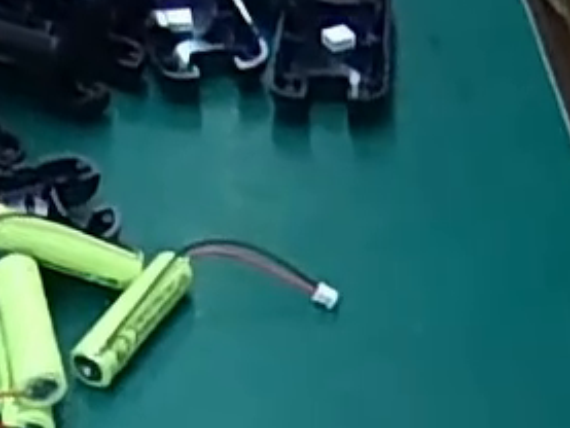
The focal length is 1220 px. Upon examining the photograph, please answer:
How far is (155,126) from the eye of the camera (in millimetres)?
465

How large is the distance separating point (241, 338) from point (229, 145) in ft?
0.347

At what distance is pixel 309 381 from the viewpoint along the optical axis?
36.7 cm

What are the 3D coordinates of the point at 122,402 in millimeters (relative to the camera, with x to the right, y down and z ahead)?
(-47, 55, 355)

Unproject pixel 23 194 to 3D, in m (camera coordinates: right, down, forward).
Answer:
(-0.091, -0.007, 0.419)

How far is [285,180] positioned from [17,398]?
14.2 centimetres

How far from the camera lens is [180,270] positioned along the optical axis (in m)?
0.383

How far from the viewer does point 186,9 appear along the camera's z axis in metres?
0.514

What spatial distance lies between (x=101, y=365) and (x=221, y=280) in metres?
0.050

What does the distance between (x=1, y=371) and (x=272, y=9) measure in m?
0.216

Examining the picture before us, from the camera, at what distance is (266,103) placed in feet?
1.521

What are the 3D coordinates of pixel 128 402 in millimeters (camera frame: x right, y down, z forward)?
(-45, 54, 354)

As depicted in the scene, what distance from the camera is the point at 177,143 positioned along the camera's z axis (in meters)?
0.454

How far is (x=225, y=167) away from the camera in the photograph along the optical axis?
0.444 m

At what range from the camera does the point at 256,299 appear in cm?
38.4

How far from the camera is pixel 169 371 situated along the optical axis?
36.2cm

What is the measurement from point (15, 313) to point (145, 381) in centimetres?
4.3

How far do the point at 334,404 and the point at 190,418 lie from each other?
4.4 centimetres
